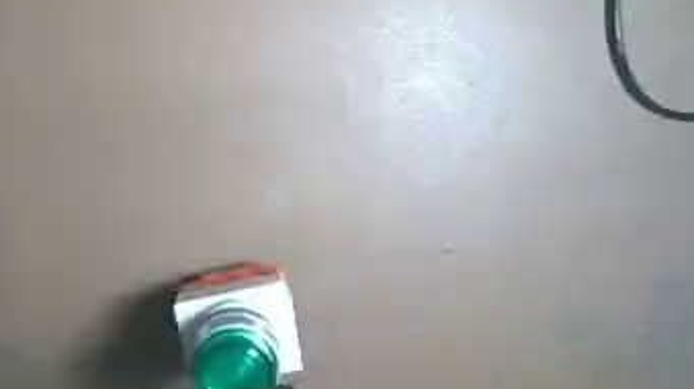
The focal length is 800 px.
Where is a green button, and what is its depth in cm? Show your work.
Position in the image: (234, 359)
Edge pixels: (192, 372), (271, 352)
Size in pixels = √((271 − 192)² + (372 − 352)²) = 81 px
True size ≈ 2.3 cm
Depth = focal length × true size ÷ size in pixels = 800 × 2.3 ÷ 81 = 22.7 cm
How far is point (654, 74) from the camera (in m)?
0.29
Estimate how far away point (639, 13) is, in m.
0.29
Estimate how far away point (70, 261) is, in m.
0.30
